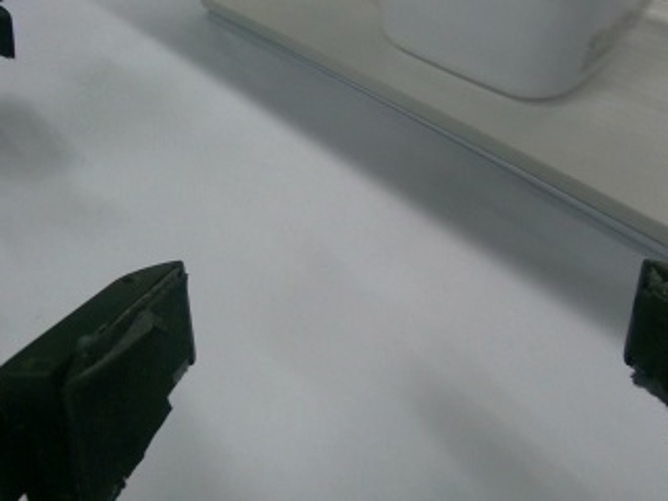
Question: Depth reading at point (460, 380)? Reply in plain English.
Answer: Point (460, 380) appears at a camera distance of 157 mm.

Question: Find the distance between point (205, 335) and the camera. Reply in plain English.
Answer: Point (205, 335) appears at a camera distance of 186 mm.

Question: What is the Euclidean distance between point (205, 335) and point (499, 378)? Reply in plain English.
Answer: Measured point to point, point (205, 335) and point (499, 378) are 115 mm apart.

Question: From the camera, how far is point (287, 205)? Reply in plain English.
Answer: Point (287, 205) appears at a camera distance of 219 mm.

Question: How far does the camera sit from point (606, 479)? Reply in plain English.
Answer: From the lens, point (606, 479) is about 132 mm away.

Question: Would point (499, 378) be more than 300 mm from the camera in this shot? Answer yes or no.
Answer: No.

